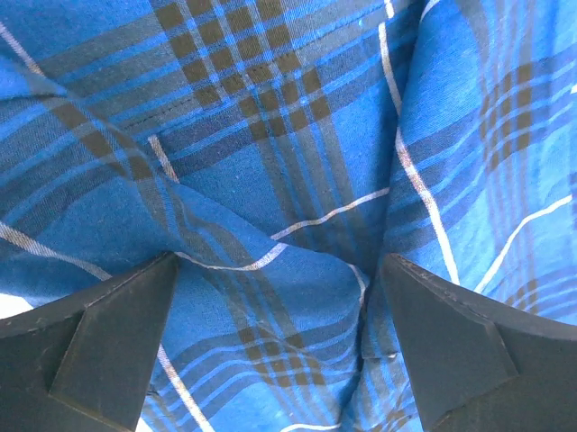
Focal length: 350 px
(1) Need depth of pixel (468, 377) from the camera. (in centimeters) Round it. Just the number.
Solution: 8
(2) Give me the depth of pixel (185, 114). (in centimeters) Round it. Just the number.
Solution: 12
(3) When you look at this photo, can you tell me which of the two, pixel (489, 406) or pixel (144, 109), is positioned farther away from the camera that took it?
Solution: pixel (144, 109)
